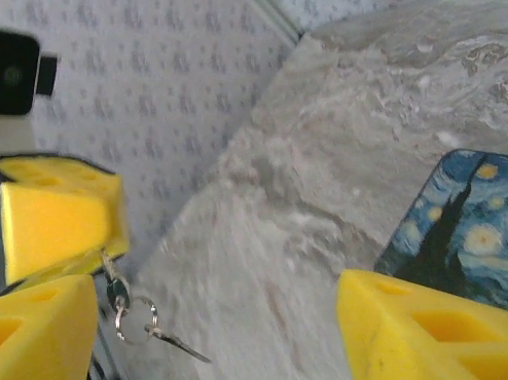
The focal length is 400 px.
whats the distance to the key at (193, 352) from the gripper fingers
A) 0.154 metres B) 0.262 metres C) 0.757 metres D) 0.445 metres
D)
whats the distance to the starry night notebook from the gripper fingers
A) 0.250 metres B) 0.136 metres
A)
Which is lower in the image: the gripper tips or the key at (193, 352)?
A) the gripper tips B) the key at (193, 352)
B)
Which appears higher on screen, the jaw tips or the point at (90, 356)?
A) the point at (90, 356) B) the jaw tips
B)
